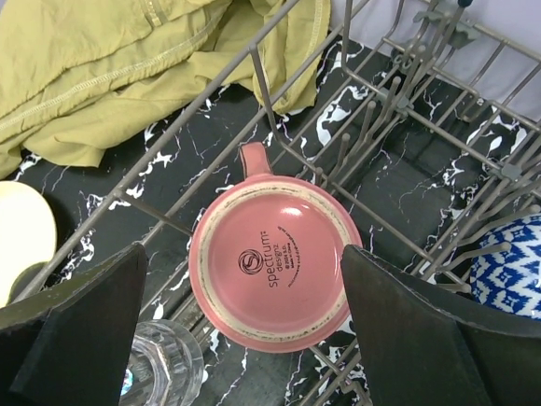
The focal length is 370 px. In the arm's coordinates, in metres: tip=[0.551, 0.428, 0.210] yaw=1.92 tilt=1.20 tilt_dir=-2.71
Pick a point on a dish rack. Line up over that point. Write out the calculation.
Dish rack: pixel (510, 188)
Going straight down, the gripper lands at: (254, 264)
Gap right in the picture ≈ 0.164 m
Gap up in the picture ≈ 0.062 m
Picture right, in the arm's axes = (cos(yaw), sin(yaw)) = (cos(1.92), sin(1.92)) = (-0.342, 0.940)
Picture up, in the arm's axes = (-sin(yaw), cos(yaw)) = (-0.940, -0.342)
Move = gap right · picture right + gap up · picture up = 0.164 · (-0.342, 0.940) + 0.062 · (-0.940, -0.342) = (-0.114, 0.133) m
New position = tip + move = (0.551, 0.428) + (-0.114, 0.133) = (0.437, 0.561) m
Length of the move = √((-0.114)² + 0.133²) = 0.175 m
Lined up before moving (within 0.02 m)? 0.175 ≥ 0.02, so no
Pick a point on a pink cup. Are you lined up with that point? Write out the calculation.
Pink cup: pixel (270, 239)
Going straight down, the gripper lands at: (254, 264)
Gap right in the picture ≈ 0.008 m
Gap up in the picture ≈ 0.012 m
Picture right, in the arm's axes = (cos(yaw), sin(yaw)) = (cos(1.92), sin(1.92)) = (-0.342, 0.940)
Picture up, in the arm's axes = (-sin(yaw), cos(yaw)) = (-0.940, -0.342)
Move = gap right · picture right + gap up · picture up = 0.008 · (-0.342, 0.940) + 0.012 · (-0.940, -0.342) = (-0.014, 0.003) m
New position = tip + move = (0.551, 0.428) + (-0.014, 0.003) = (0.537, 0.431) m
Length of the move = √((-0.014)² + 0.003²) = 0.014 m
Lined up (within 0.02 m)? 0.014 < 0.02, so yes
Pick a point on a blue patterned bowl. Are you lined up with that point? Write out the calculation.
Blue patterned bowl: pixel (505, 278)
Going straight down, the gripper lands at: (254, 264)
Gap right in the picture ≈ 0.145 m
Gap up in the picture ≈ 0.000 m
Picture right, in the arm's axes = (cos(yaw), sin(yaw)) = (cos(1.92), sin(1.92)) = (-0.342, 0.940)
Picture up, in the arm's axes = (-sin(yaw), cos(yaw)) = (-0.940, -0.342)
Move = gap right · picture right + gap up · picture up = 0.145 · (-0.342, 0.940) + 0.000 · (-0.940, -0.342) = (-0.050, 0.136) m
New position = tip + move = (0.551, 0.428) + (-0.050, 0.136) = (0.501, 0.564) m
Length of the move = √((-0.050)² + 0.136²) = 0.145 m
Lined up (within 0.02 m)? 0.145 ≥ 0.02, so no
